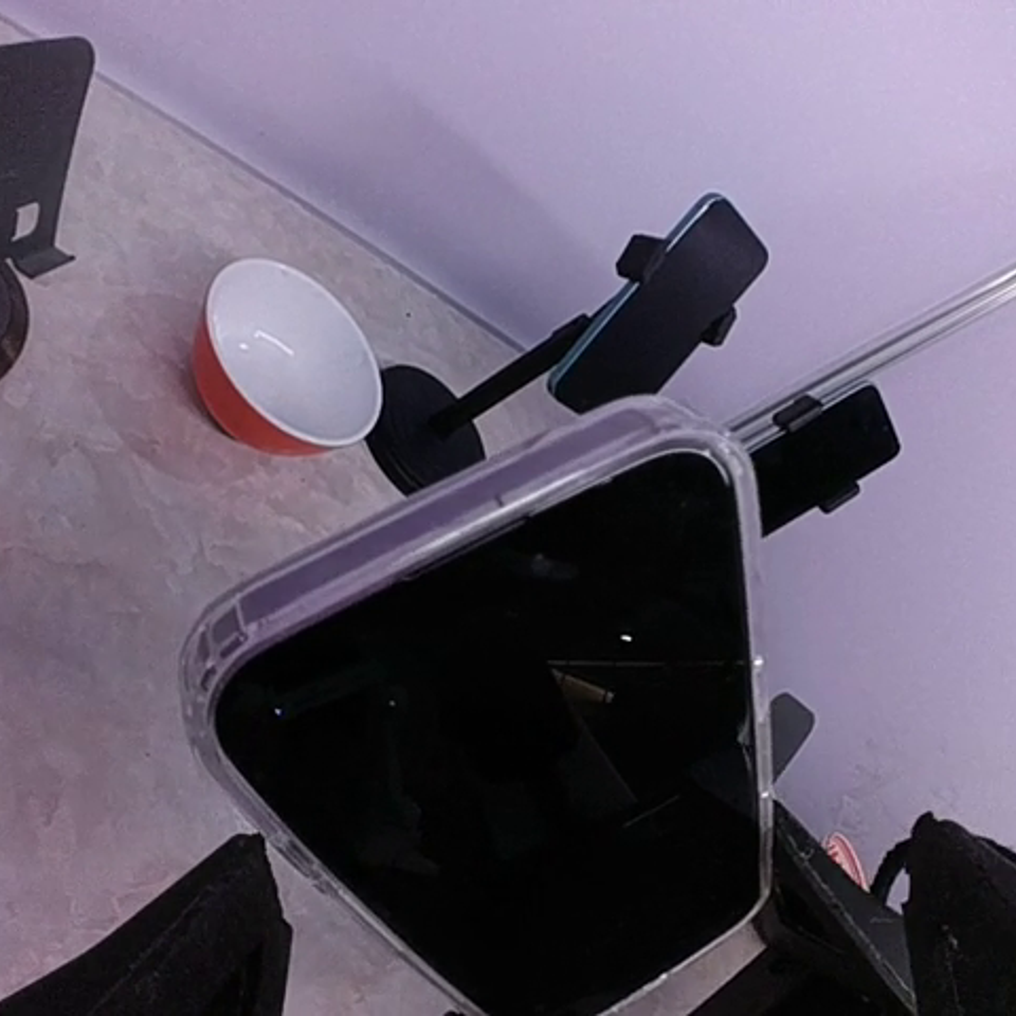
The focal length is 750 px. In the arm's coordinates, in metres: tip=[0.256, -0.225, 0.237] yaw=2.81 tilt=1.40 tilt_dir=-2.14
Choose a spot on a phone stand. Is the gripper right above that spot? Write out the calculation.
Phone stand: at (24, 89)
Where the gripper would land: (451, 909)
Offset right in the image ≈ -0.187 m
Offset up in the image ≈ 0.200 m
Image right, in the arm's axes = (cos(yaw), sin(yaw)) = (cos(2.81), sin(2.81)) = (-0.946, 0.326)
Image up, in the arm's axes = (-sin(yaw), cos(yaw)) = (-0.326, -0.946)
Move = offset right * image right + offset up * image up = -0.187 * (-0.946, 0.326) + 0.200 * (-0.326, -0.946) = (0.112, -0.250) m
New position = tip + move = (0.256, -0.225) + (0.112, -0.250) = (0.368, -0.475) m
Length of the move = sqrt(0.112^2 + (-0.250)^2) = 0.274 m
Lined up (within 0.02 m)? 0.274 >= 0.02, so no
